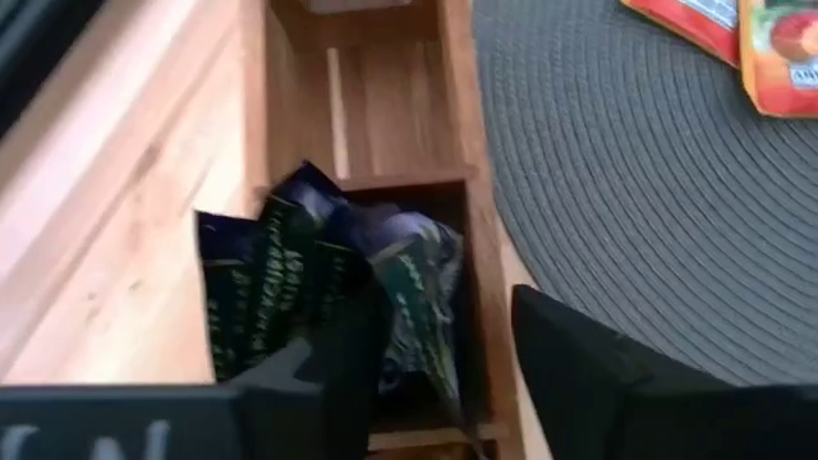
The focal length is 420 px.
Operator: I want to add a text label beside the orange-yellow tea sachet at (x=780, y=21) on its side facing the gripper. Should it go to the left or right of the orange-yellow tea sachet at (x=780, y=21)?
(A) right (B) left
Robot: B
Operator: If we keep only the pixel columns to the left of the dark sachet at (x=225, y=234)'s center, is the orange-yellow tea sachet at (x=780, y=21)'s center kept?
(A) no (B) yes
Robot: A
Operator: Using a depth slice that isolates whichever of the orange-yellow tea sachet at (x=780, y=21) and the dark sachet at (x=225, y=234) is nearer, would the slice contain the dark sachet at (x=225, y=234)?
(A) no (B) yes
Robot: B
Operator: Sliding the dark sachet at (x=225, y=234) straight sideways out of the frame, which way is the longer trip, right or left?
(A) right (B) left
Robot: A
